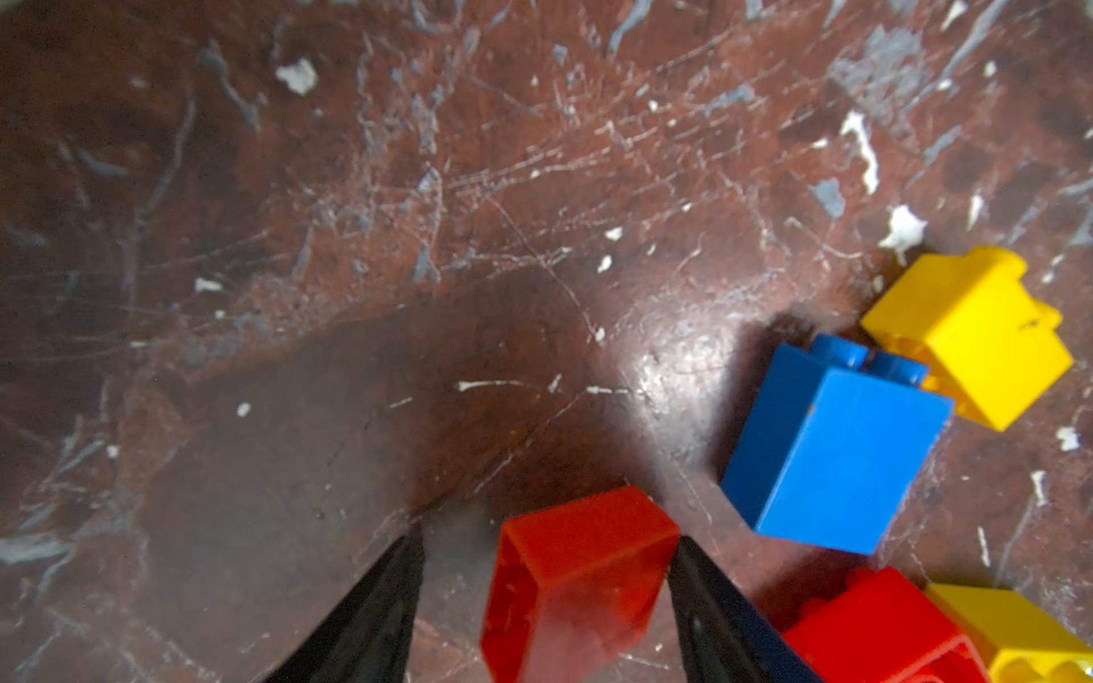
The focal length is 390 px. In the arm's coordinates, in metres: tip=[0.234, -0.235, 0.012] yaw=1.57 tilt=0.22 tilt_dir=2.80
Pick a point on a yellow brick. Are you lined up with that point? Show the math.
Yellow brick: at (958, 316)
Spot straight below the gripper: (541, 562)
Gap right in the picture ≈ 0.082 m
Gap up in the picture ≈ 0.058 m
Picture right, in the arm's axes = (cos(yaw), sin(yaw)) = (cos(1.57), sin(1.57)) = (0.001, 1.000)
Picture up, in the arm's axes = (-sin(yaw), cos(yaw)) = (-1.000, 0.001)
Move = gap right × picture right + gap up × picture up = 0.082 × (0.001, 1.000) + 0.058 × (-1.000, 0.001) = (-0.058, 0.082) m
Goal = tip + move = (0.234, -0.235) + (-0.058, 0.082) = (0.176, -0.153) m
Length of the move = √((-0.058)² + 0.082²) = 0.100 m
Lined up (within 0.02 m)? 0.100 ≥ 0.02, so no
